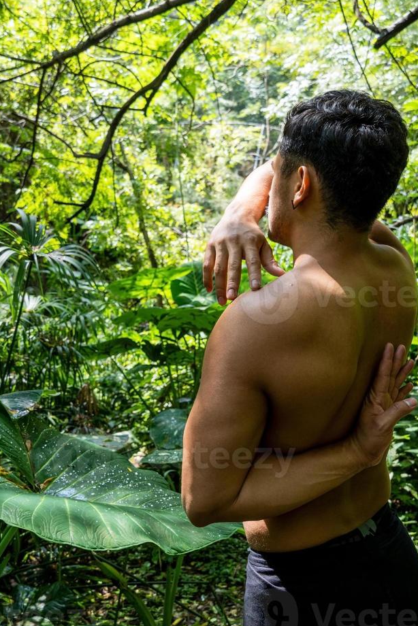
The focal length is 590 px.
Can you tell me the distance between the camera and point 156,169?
7.43m

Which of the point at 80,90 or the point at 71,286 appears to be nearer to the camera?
the point at 71,286

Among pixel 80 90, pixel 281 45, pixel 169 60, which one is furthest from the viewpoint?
pixel 281 45

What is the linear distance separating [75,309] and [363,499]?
2.98 metres

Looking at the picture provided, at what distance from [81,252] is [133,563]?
1.61 metres

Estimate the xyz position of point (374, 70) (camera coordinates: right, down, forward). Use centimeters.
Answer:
(137, -201, 486)

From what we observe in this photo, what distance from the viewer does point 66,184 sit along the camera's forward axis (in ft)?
16.6

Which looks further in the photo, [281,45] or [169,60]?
[281,45]

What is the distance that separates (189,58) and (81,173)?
63.2 inches

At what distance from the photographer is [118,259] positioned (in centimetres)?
861

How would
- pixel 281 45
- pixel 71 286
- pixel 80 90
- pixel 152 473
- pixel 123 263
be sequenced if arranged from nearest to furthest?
pixel 152 473 < pixel 71 286 < pixel 80 90 < pixel 123 263 < pixel 281 45

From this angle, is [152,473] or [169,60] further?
[169,60]

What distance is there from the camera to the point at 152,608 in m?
2.42

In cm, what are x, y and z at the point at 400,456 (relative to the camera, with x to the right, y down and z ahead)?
(97, 73, 300)

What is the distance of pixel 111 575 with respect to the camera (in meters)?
1.99

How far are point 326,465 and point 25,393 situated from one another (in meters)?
1.35

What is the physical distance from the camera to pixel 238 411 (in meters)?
0.85

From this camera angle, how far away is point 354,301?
913 mm

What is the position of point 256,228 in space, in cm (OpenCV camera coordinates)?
(9, -16, 109)

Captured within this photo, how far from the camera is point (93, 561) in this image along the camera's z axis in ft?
9.04

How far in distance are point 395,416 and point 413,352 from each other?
2.75 meters

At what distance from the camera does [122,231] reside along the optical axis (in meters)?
7.36

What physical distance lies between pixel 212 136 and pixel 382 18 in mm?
3477
